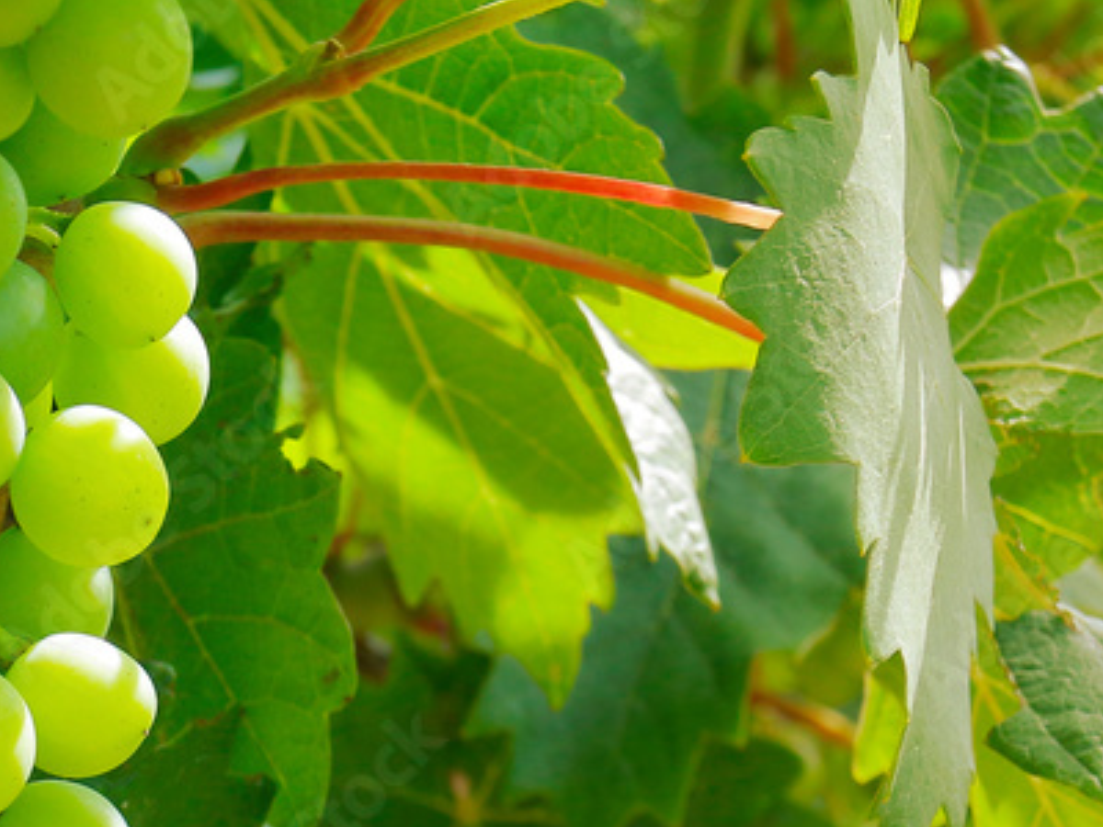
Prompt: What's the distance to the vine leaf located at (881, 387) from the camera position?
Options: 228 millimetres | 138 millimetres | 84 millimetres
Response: 228 millimetres

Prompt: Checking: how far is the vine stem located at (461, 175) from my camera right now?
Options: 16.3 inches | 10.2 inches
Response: 10.2 inches

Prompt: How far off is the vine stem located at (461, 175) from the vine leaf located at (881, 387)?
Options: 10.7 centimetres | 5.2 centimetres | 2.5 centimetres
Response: 5.2 centimetres

